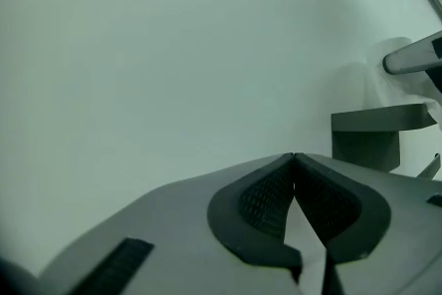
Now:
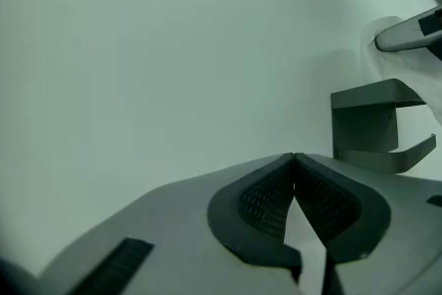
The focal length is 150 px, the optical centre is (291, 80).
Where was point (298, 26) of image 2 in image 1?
[300, 41]
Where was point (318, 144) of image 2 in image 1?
hidden
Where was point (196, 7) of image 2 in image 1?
[188, 18]
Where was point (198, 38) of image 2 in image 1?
[188, 54]
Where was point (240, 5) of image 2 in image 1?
[237, 16]
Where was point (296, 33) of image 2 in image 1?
[297, 48]
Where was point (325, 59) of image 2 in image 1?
[328, 77]
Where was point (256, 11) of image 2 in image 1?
[254, 23]
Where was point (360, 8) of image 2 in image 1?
[365, 20]
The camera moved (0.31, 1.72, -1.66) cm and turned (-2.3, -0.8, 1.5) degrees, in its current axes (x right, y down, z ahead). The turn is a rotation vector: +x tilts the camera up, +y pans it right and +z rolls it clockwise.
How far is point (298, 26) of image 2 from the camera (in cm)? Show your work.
In image 1: (300, 41)
Lens distortion: small
Without the rotation = (300, 41) rotated by (2.3, 0.8, -1.5) degrees = (301, 34)
Disparity in y = 34 - 26 = 8 px, too small to triangulate
Estimated depth ~ 19.9 cm
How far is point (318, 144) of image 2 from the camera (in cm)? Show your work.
In image 1: hidden, so can't triangulate
Estimated depth ~ 17.6 cm
